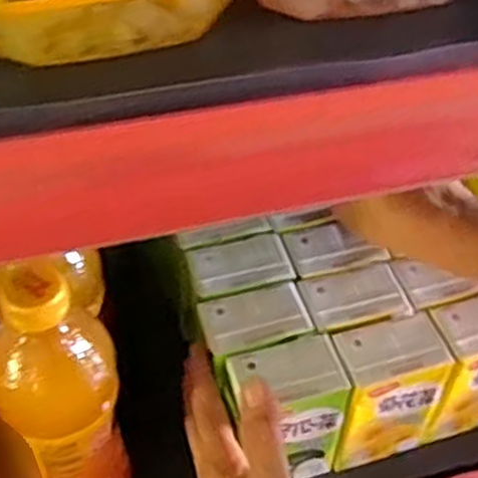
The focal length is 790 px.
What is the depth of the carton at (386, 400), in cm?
50.3
